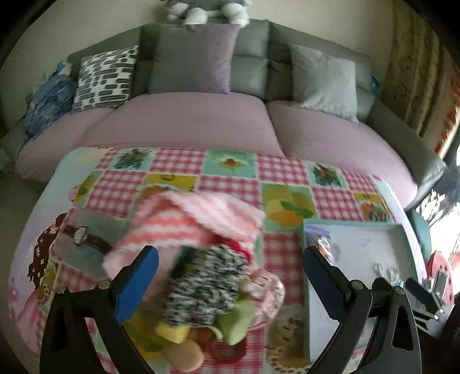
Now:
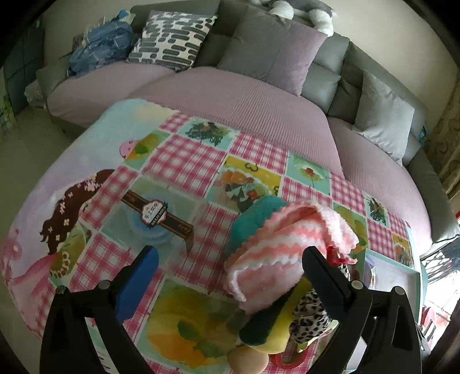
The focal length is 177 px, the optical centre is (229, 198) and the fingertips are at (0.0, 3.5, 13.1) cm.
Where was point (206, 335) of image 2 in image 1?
[142, 331]
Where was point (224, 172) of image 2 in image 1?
[143, 190]
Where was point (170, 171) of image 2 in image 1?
[103, 202]
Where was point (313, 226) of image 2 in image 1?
[171, 214]
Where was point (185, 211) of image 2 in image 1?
[114, 232]
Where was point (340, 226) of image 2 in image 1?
[225, 206]
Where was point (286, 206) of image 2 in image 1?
[148, 204]
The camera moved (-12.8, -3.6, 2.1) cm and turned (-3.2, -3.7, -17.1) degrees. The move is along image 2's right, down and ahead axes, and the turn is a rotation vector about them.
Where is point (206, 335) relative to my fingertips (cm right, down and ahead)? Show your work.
Match in image 1: (142, 331)
Lens distortion: too large to triangulate
Depth ~ 16.8 cm
Right of the camera ~ -2.8 cm
Down from the camera ~ 16.9 cm
Offset = (right, down, depth) - fingertips = (-2.8, 16.9, 16.8) - (0.0, 3.5, 13.1) = (-2.8, 13.4, 3.7) cm
Is that point where the fingertips would close? no
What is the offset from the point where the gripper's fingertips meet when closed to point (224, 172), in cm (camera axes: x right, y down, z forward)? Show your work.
Match in image 1: (143, 190)
Lens distortion: too large to triangulate
Depth ~ 31.4 cm
Right of the camera = (x - centre x) * depth / focal length = (224 - 229) * 31.4 / 177 = -0.9 cm
Down from the camera = (y - centre y) * depth / focal length = (172 - 198) * 31.4 / 177 = -4.6 cm
Offset = (right, down, depth) - fingertips = (-0.9, -4.6, 31.4) - (0.0, 3.5, 13.1) = (-0.9, -8.1, 18.3) cm
Is that point where the fingertips would close? no
